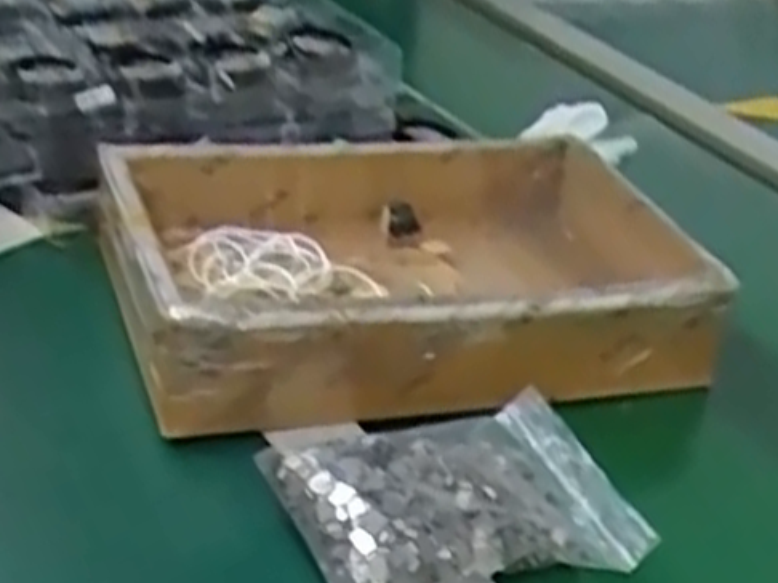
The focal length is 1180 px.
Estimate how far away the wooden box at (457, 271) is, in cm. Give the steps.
Opposite edges: (111, 287), (737, 279)
Physical span ≈ 31.8 cm
Apparent span = √((737 − 111)² + (287 − 279)²) = 626 px
Depth = focal length × physical span / apparent span = 1180 × 31.8 / 626 = 59.9 cm
